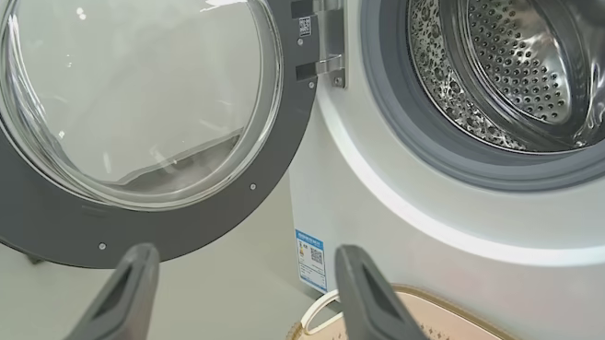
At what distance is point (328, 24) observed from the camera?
2.062ft

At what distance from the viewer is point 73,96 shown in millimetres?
423

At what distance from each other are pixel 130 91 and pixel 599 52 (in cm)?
66.0

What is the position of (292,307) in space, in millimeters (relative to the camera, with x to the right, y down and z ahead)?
(-22, 257, 840)

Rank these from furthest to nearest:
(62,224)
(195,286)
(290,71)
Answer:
(195,286) > (290,71) > (62,224)

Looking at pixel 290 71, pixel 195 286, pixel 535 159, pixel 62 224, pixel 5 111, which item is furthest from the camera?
pixel 195 286

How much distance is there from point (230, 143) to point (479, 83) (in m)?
0.480

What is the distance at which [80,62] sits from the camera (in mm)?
425

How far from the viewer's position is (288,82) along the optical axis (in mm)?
591

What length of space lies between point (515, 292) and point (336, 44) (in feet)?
1.237

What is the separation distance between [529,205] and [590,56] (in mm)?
335

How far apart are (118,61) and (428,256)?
44.8cm

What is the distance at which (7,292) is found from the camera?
2.991ft

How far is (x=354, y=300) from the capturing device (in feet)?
0.340

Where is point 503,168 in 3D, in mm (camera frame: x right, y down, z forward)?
(215, 0, 540)

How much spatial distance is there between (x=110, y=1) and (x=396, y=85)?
0.357m

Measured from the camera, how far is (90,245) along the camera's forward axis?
1.601ft

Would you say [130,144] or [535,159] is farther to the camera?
[535,159]

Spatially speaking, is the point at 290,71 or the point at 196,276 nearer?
the point at 290,71

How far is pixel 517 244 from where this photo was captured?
21.53 inches

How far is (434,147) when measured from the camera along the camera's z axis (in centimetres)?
59.6

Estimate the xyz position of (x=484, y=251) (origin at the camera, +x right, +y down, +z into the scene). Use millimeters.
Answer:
(211, 96, 564)
